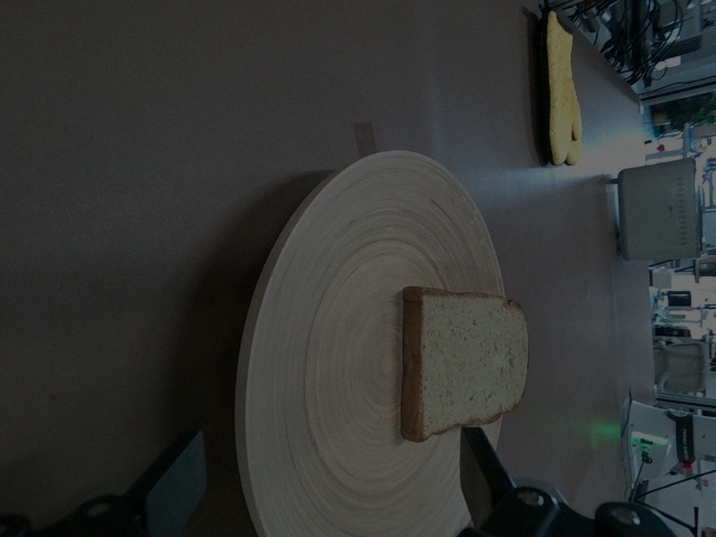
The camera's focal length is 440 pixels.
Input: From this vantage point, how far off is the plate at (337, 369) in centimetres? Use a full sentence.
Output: In camera coordinates, the plate at (337, 369) has a depth of 27.8 centimeters.
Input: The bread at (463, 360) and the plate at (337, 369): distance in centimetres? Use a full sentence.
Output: The vector from the bread at (463, 360) to the plate at (337, 369) has a length of 12.4 centimeters.
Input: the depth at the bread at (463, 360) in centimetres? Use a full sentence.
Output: Relative to the camera, the bread at (463, 360) sits at a depth of 35.3 centimeters.
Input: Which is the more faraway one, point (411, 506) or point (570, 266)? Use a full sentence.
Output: When point (411, 506) and point (570, 266) are compared by camera distance, the farther is point (570, 266).
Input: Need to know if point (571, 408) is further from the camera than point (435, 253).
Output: Yes.
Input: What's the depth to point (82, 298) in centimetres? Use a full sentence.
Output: The distance between the lens and point (82, 298) is 17.7 centimeters.
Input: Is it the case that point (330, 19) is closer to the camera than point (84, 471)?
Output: No.
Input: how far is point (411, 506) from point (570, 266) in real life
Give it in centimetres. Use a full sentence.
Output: Point (411, 506) lies at a distance from point (570, 266) of about 59.0 centimeters.
